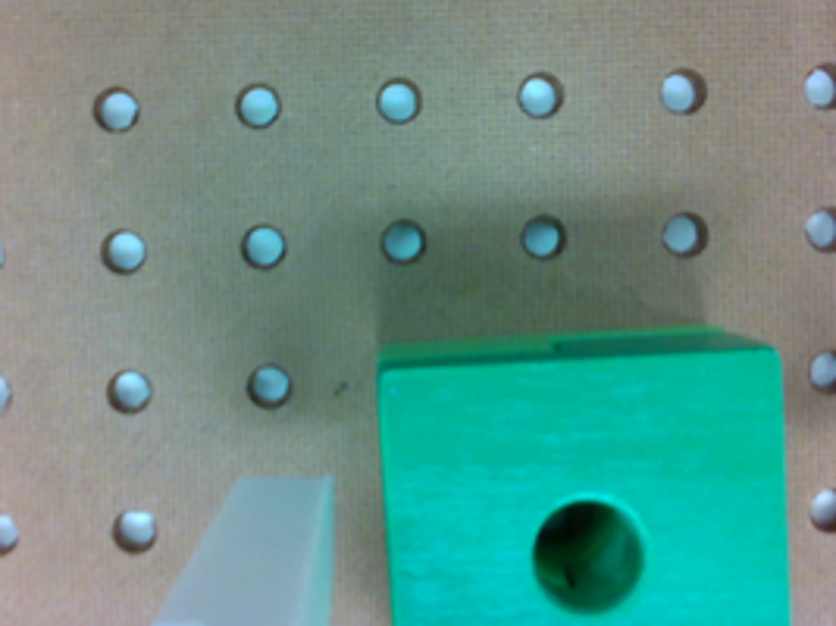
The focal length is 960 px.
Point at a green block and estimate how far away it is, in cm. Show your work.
Pixel: (593, 477)
Opposite edges: (383, 477), (784, 477)
Span in the image = 784 - 383 = 401 px
Actual span ~ 5.7 cm
Distance from the camera = focal length * actual span / span in the image = 960 * 5.7 / 401 = 13.6 cm
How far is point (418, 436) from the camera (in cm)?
13.9
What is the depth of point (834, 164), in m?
0.17
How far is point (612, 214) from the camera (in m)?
0.17
